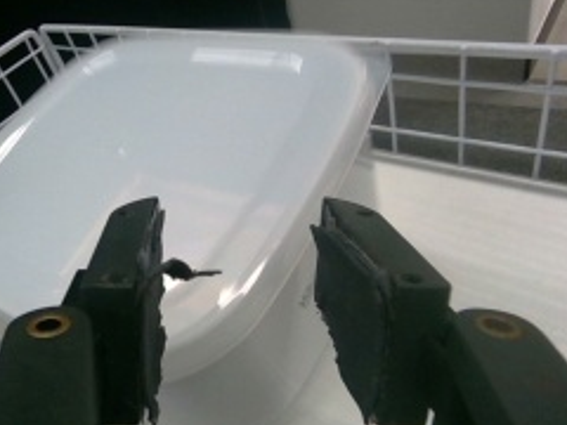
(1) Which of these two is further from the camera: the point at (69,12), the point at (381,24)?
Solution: The more distant is the point at (381,24).
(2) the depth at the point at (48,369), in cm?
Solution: The point at (48,369) sits about 6cm away.
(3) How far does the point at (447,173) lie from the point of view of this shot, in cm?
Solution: Roughly 21cm from the viewpoint.
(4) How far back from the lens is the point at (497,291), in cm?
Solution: Roughly 17cm from the viewpoint.
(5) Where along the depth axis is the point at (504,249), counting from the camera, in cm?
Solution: 19cm, roughly.
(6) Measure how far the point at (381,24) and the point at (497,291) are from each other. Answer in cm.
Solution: Estimated: 177cm.
